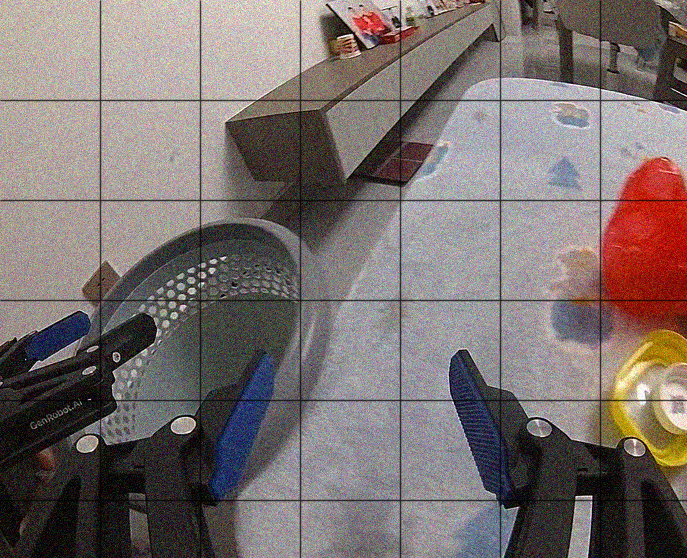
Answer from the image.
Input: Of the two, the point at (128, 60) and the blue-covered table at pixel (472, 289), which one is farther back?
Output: The farther one is the point at (128, 60).
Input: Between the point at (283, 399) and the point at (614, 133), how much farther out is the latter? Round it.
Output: 12 cm behind.
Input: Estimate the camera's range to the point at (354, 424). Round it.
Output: Maybe 18 cm.
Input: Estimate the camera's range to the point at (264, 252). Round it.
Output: Depth: 31 cm.
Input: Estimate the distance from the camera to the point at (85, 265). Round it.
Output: Roughly 60 cm.
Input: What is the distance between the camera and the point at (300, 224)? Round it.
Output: About 110 cm from the camera.
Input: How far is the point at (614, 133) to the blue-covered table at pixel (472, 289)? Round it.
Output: 31 cm
